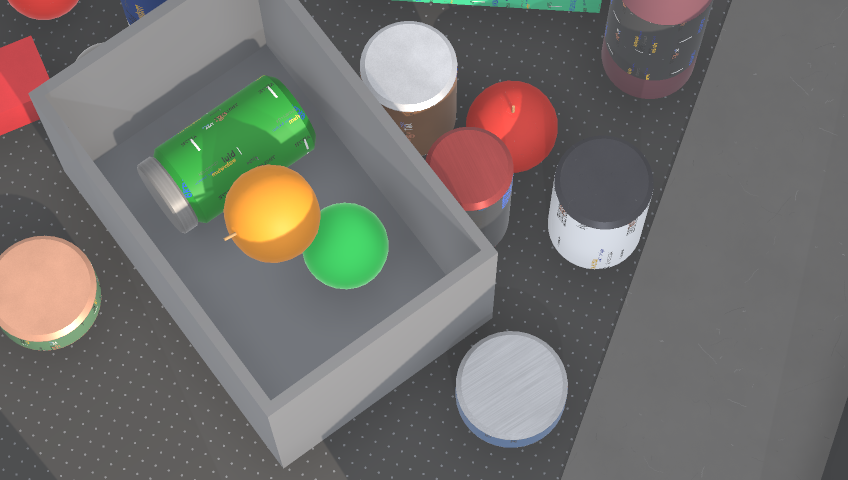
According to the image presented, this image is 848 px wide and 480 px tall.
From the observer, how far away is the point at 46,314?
1.74 meters

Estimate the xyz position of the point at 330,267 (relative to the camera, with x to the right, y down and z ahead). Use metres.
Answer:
(-0.071, 0.021, 1.722)

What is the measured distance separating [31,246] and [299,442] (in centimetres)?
26.2

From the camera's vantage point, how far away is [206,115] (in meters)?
1.76

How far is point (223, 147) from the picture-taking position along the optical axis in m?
1.74

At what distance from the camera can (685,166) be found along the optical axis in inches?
99.37

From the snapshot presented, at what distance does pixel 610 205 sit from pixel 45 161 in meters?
0.46

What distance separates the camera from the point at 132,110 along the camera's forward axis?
69.73 inches

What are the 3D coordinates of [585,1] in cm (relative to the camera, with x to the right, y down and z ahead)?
(13.0, -19.2, 182.7)

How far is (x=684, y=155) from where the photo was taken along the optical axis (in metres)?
2.53

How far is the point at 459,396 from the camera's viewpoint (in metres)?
1.72

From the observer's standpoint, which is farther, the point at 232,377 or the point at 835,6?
the point at 835,6

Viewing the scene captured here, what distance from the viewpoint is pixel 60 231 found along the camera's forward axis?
179.2 centimetres

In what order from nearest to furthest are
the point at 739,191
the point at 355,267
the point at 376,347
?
the point at 376,347 < the point at 355,267 < the point at 739,191

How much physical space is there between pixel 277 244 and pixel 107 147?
19.9 centimetres

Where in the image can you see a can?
[511, 389]

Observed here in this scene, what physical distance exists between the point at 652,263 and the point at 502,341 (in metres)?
0.79

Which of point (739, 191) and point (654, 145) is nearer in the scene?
point (654, 145)
